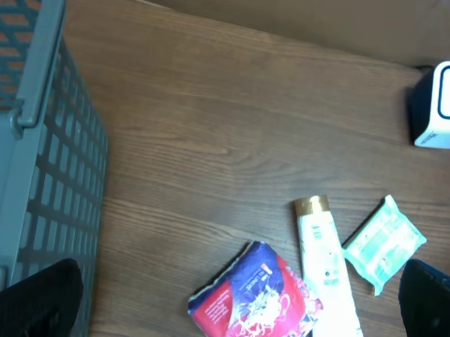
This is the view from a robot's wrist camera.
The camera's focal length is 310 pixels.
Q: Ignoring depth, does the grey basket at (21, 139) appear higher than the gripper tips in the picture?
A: Yes.
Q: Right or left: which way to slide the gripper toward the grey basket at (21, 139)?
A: Left.
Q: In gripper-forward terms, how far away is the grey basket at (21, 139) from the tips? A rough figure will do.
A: 5 inches.
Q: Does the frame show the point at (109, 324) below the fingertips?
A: Yes.
